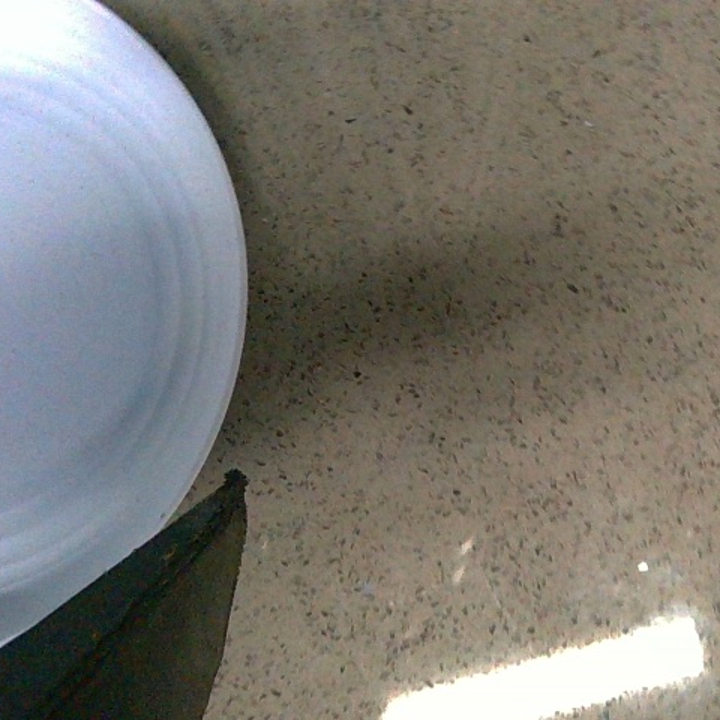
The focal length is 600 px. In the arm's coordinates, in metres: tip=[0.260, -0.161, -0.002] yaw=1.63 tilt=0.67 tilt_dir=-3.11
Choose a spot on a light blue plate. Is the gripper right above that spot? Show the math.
Light blue plate: at (77, 315)
Where the gripper would land: (453, 476)
Gap right in the image ≈ -0.124 m
Gap up in the image ≈ 0.050 m
Image right, in the arm's axes = (cos(yaw), sin(yaw)) = (cos(1.63), sin(1.63)) = (-0.059, 0.998)
Image up, in the arm's axes = (-sin(yaw), cos(yaw)) = (-0.998, -0.059)
Move = gap right × image right + gap up × image up = -0.124 × (-0.059, 0.998) + 0.050 × (-0.998, -0.059) = (-0.043, -0.127) m
Target = tip + move = (0.260, -0.161) + (-0.043, -0.127) = (0.217, -0.288) m
Distance to move = √((-0.043)² + (-0.127)²) = 0.134 m
Lined up (within 0.02 m)? 0.134 ≥ 0.02, so no
